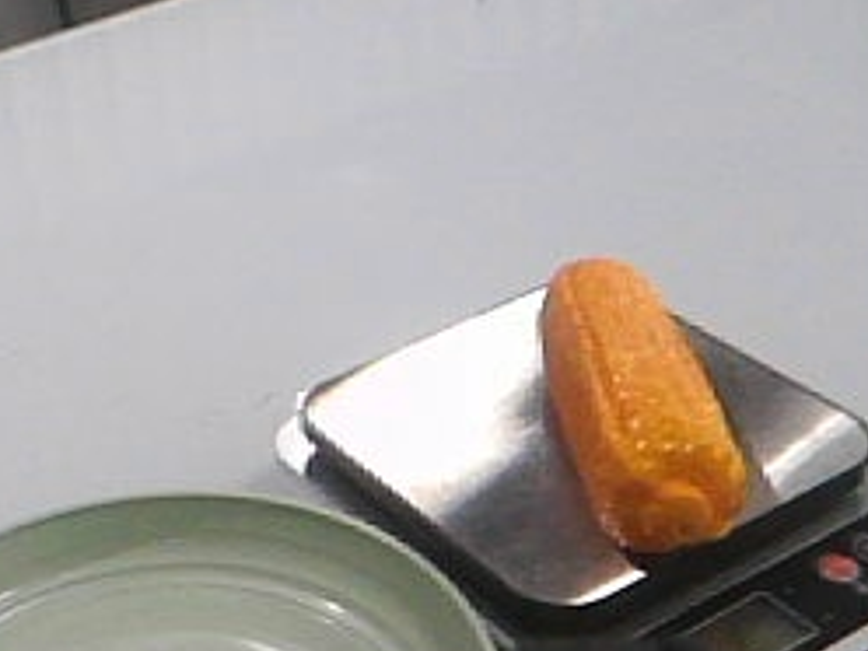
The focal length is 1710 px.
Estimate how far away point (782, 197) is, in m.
0.733
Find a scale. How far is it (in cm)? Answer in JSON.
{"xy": [827, 589], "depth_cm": 49.0}
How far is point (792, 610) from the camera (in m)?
0.483
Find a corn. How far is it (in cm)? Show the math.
Location: (642, 425)
Edges: (560, 435), (705, 374)
Apparent size = sqrt((705 - 560)**2 + (435 - 374)**2) = 157 px
Actual size ~ 4.6 cm
Depth = focal length * actual size / apparent size = 1710 * 4.6 / 157 = 50.1 cm
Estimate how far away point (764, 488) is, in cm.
51.0
